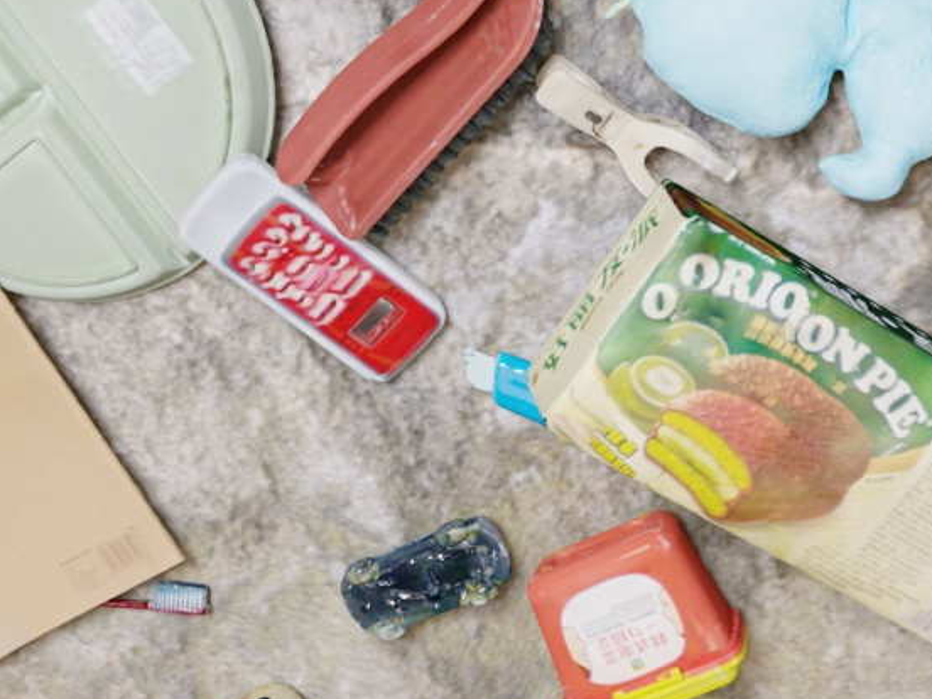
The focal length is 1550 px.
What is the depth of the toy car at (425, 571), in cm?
78.9
